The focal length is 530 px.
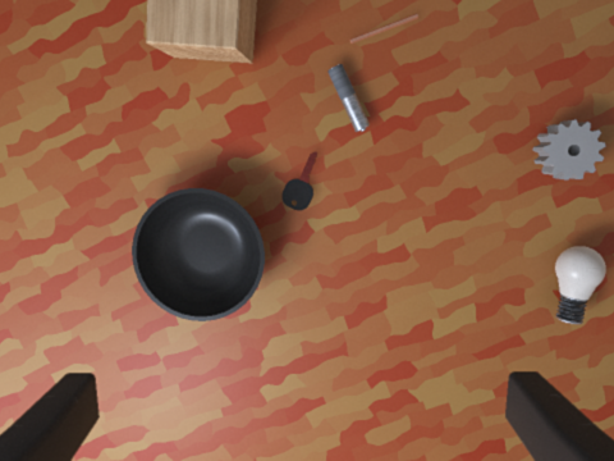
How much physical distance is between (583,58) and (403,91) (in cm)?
11.5

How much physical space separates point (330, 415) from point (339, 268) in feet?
0.36

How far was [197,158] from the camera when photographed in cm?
37.2

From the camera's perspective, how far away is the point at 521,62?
34.7 centimetres

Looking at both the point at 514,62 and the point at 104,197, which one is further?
the point at 104,197

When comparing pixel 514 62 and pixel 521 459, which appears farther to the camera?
pixel 521 459

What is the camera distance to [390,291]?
37.7cm

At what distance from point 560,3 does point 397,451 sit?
1.065ft

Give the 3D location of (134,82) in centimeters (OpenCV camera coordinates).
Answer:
(-11.9, -10.2, 36.7)

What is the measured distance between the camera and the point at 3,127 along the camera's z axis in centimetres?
37.9

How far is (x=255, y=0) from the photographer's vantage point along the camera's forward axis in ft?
1.14

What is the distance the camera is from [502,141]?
1.167ft

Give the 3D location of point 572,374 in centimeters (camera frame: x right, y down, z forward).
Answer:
(18.5, 10.0, 37.6)

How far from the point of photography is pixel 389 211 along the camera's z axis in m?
0.37

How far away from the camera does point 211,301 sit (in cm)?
37.3

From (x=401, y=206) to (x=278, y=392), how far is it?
163 millimetres
